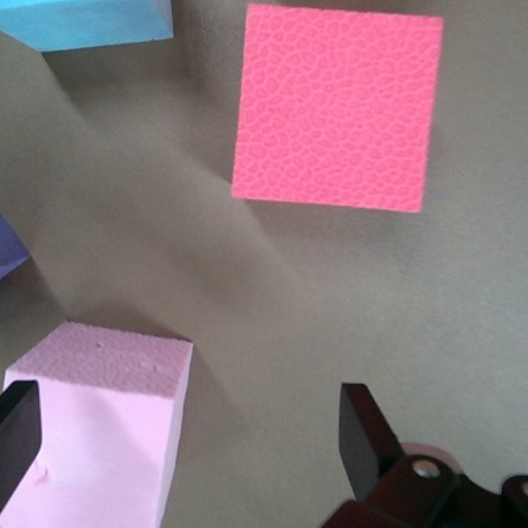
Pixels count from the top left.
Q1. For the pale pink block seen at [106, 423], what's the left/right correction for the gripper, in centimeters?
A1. 2.9 cm left

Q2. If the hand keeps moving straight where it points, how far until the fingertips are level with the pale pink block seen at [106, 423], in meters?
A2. 0.007 m

